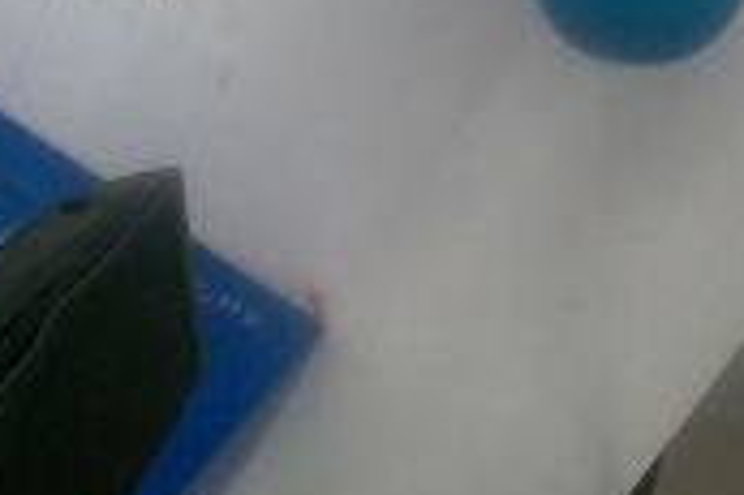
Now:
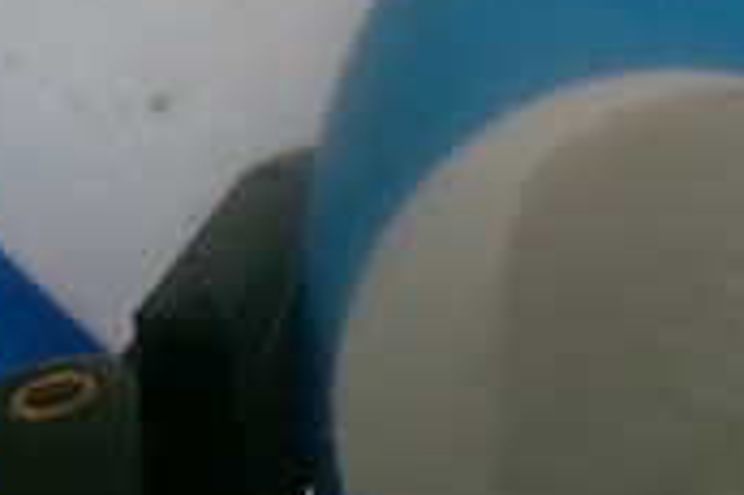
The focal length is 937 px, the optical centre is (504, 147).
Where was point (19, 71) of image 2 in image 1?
out of view
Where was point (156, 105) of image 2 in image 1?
out of view
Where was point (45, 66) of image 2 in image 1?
out of view
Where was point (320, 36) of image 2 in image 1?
out of view
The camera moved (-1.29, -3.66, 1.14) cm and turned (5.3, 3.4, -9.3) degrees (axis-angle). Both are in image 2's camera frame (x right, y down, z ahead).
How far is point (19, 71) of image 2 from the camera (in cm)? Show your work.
Match in image 1: out of view, so can't triangulate
Depth by eye ~ 34.6 cm
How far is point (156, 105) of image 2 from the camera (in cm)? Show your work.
Match in image 1: out of view, so can't triangulate
Depth by eye ~ 34.2 cm
